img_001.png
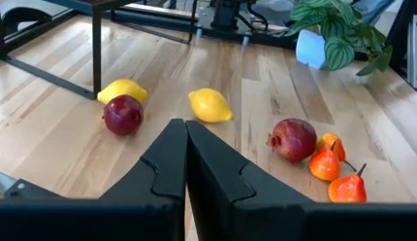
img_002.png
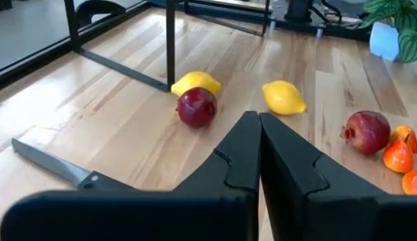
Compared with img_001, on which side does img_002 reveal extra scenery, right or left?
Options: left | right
left
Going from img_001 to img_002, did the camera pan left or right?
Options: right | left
left
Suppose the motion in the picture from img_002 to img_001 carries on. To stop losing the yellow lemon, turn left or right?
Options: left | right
left
